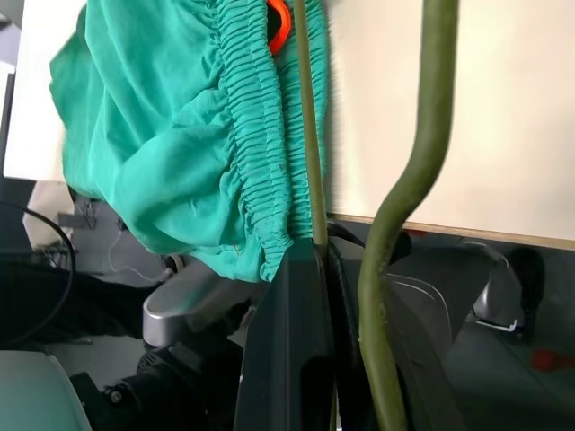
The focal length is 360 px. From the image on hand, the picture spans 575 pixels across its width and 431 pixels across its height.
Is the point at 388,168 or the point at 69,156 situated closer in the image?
the point at 388,168

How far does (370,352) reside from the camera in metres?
0.06

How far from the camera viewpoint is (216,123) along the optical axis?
140 mm

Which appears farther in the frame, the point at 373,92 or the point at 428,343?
the point at 373,92

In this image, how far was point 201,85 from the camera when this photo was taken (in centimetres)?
14.4

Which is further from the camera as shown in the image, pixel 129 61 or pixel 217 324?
pixel 217 324

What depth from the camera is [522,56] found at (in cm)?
10.1

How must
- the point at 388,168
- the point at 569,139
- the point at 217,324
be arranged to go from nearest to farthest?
the point at 569,139, the point at 388,168, the point at 217,324

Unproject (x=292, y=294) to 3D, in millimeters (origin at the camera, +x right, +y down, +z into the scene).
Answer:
(2, 15, 68)

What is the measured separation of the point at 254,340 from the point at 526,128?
9.6cm

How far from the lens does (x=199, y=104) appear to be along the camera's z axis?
0.14m

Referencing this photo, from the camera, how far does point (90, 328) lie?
959 mm

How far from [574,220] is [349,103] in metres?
0.08

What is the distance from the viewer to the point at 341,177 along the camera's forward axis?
0.436ft

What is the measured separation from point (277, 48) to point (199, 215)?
0.07 metres

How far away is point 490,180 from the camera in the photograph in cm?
10.6

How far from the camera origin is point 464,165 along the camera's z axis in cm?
11.1

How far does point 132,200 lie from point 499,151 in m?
0.15

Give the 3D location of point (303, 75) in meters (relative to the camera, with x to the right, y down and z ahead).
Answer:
(0.006, -0.041, 0.104)

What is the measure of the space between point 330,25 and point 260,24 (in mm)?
28

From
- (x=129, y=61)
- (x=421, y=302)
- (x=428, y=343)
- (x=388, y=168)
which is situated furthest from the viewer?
(x=421, y=302)

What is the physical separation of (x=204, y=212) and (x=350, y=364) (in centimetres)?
10.5

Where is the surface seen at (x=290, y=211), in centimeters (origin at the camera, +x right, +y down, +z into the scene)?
(0.3, -0.1, 13.1)
